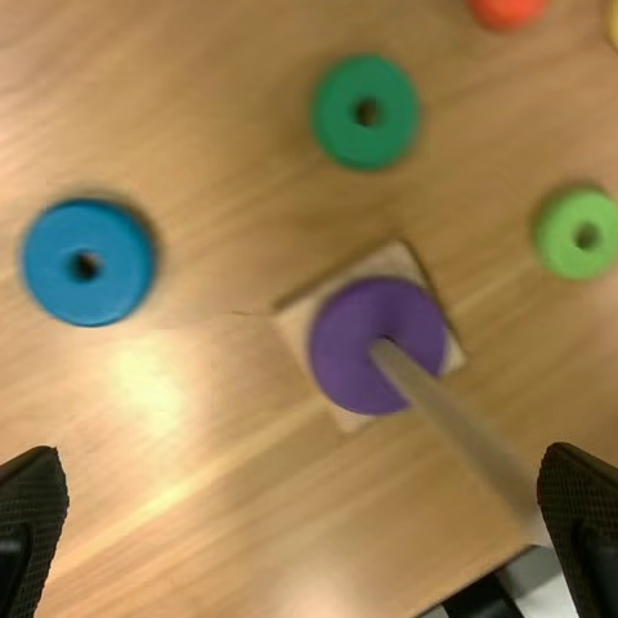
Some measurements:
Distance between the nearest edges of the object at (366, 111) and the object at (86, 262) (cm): 10.0 centimeters
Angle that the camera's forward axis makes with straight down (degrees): 16 deg
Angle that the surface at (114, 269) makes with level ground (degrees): 2 deg
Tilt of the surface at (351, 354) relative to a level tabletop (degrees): 2 deg
